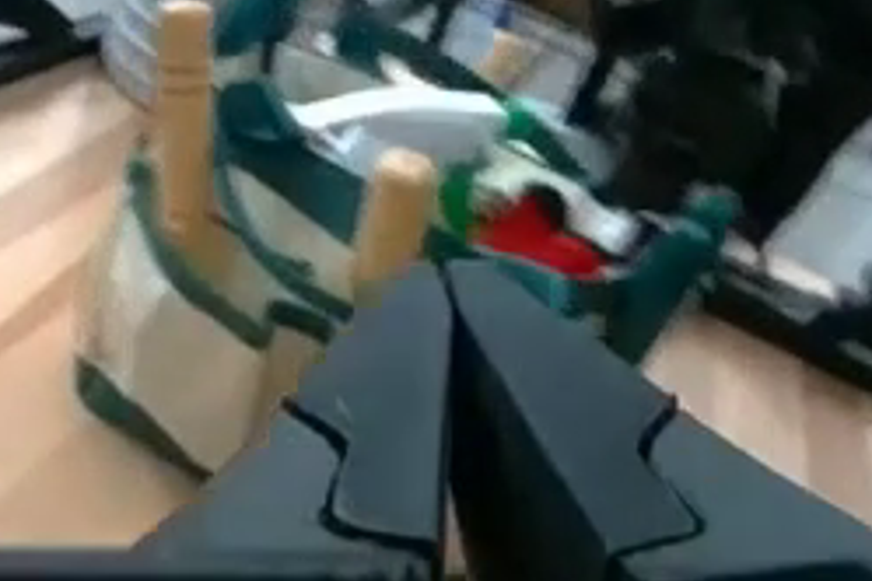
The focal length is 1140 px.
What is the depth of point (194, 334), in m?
0.382
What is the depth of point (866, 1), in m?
0.505
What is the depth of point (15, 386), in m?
0.438
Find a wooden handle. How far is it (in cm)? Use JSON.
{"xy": [180, 36], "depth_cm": 35.7}
